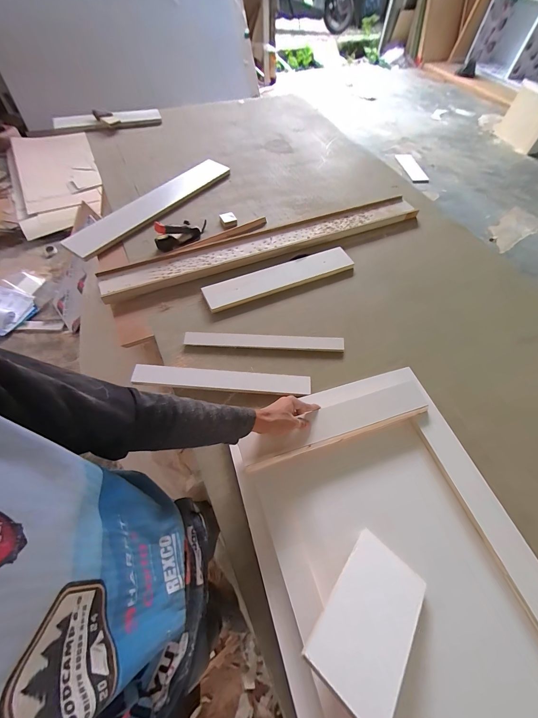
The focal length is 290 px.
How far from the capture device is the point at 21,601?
0.19 m

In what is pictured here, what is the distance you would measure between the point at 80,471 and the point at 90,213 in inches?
76.80

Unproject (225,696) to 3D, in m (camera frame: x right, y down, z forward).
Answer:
(-0.144, 1.113, 0.940)

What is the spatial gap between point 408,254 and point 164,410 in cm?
94.8

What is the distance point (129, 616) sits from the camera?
0.30 m

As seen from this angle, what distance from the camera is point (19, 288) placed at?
1819 millimetres

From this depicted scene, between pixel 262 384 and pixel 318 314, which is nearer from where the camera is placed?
pixel 262 384

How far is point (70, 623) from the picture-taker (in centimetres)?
22.6

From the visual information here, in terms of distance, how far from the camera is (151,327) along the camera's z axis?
0.81m

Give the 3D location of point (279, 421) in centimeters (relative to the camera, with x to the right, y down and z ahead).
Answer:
(2.0, 11.9, 55.7)

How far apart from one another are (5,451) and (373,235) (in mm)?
1134

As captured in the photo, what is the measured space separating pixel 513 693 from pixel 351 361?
64.8 centimetres

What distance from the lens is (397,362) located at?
78.0 cm

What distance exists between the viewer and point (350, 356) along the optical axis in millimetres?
785

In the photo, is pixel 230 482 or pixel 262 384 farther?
pixel 262 384

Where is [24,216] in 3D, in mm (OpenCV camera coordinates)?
(-1757, -1024, 2117)

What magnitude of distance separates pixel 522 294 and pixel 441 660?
0.92 metres

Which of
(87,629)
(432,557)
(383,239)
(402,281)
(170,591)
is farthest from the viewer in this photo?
(383,239)

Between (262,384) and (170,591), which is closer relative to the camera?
(170,591)

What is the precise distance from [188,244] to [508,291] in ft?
3.28

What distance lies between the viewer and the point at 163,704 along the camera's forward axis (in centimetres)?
36.8

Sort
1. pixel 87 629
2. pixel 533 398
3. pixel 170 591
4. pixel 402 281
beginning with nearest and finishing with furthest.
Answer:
1. pixel 87 629
2. pixel 170 591
3. pixel 533 398
4. pixel 402 281

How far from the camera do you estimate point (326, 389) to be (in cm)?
72.8
